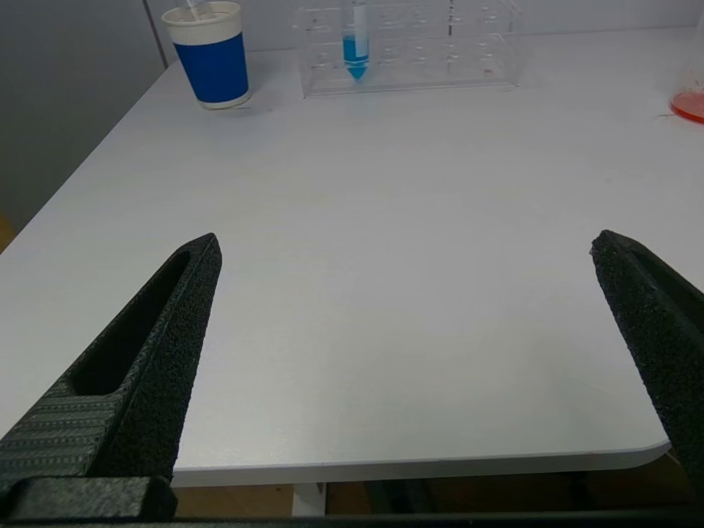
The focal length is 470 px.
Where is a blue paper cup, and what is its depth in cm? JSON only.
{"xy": [208, 39], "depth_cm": 46.5}
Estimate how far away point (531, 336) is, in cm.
26.3
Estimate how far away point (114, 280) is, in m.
0.32
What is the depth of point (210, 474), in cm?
22.1
